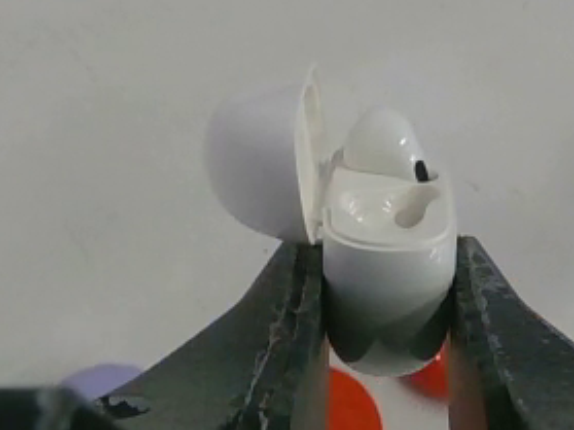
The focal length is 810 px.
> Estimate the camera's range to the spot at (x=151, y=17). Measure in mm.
About 424 mm.
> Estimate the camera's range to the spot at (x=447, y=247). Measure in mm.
About 119 mm.
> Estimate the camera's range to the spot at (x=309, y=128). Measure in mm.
About 131 mm.
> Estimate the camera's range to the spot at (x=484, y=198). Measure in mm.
About 442 mm.
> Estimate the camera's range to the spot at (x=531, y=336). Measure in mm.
About 95 mm.
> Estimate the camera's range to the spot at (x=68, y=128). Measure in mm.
About 359 mm.
